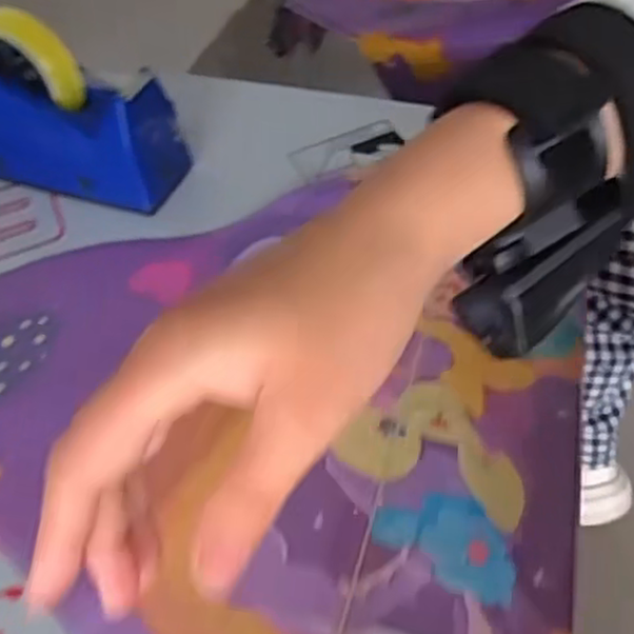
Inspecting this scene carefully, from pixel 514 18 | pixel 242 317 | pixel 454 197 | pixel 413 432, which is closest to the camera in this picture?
pixel 242 317

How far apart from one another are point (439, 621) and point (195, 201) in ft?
1.33

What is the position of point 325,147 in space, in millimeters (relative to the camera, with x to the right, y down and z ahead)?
(7, -144, 639)

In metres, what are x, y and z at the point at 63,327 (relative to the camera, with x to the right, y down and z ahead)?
(-0.180, 0.007, 0.522)

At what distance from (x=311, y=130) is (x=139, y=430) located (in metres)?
0.49

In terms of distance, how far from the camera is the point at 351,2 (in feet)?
2.89

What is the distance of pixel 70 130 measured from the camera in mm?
568

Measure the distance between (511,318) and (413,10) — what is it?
70.4cm

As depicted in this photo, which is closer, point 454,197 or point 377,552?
point 454,197

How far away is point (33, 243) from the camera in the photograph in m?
0.59

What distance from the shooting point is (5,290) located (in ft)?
1.82

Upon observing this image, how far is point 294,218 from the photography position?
0.57 metres

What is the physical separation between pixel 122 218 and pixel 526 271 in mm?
406

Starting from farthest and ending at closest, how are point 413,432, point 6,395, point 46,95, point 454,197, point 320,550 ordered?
1. point 46,95
2. point 6,395
3. point 413,432
4. point 320,550
5. point 454,197

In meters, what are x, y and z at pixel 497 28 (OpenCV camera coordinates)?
(0.192, -0.306, 0.807)

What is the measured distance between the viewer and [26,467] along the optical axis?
439 mm

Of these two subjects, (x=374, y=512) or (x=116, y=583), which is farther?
(x=374, y=512)

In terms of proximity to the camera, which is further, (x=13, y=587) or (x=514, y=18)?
(x=514, y=18)

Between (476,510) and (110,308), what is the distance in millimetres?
302

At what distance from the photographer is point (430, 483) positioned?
35.5 centimetres

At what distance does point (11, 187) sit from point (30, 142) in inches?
2.11

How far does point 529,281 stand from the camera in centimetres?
25.8

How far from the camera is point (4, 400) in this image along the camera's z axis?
477 millimetres
